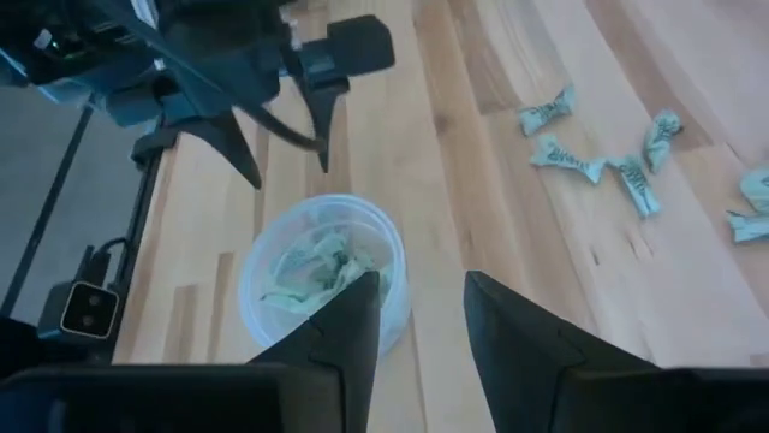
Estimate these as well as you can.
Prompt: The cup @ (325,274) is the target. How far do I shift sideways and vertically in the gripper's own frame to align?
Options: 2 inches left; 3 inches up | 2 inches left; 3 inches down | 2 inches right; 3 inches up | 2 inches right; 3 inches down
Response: 2 inches left; 3 inches down

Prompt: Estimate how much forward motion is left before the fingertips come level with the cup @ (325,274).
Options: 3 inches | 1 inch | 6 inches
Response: 6 inches

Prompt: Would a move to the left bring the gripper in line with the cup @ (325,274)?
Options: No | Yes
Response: Yes

